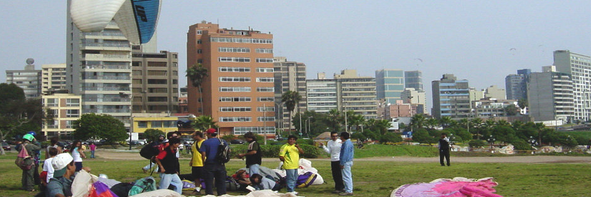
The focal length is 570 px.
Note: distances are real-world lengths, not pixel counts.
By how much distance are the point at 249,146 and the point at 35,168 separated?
5200 mm

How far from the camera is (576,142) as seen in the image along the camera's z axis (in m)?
56.2

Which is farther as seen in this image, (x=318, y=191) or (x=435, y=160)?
(x=435, y=160)

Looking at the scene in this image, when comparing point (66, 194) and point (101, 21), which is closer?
point (66, 194)

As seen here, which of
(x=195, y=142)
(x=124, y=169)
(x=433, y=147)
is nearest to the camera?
(x=195, y=142)

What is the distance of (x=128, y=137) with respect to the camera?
70943 mm

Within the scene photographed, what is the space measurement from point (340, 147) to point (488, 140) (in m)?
55.9

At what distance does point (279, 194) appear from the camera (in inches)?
393

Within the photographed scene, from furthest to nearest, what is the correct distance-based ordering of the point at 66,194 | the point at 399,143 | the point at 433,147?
the point at 399,143 → the point at 433,147 → the point at 66,194

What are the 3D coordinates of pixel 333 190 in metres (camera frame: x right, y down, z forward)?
(0.88, 2.14, 13.30)

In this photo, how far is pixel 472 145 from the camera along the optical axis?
5103 centimetres

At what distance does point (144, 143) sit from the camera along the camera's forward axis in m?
73.1

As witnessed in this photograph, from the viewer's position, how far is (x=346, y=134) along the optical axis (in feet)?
40.4

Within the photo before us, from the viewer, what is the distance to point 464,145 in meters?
61.2

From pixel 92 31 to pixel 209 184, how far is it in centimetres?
539

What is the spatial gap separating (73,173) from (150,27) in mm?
10560

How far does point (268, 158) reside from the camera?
31583 mm

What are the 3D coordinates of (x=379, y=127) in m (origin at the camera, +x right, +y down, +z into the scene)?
(11.24, 3.82, 76.06)

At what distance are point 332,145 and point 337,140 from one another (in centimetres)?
16

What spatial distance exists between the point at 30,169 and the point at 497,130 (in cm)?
5391

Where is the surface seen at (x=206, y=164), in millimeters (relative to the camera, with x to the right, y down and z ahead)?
(-1746, 1292, 11246)

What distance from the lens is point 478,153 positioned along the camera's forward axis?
35145 mm

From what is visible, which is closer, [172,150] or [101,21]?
[172,150]
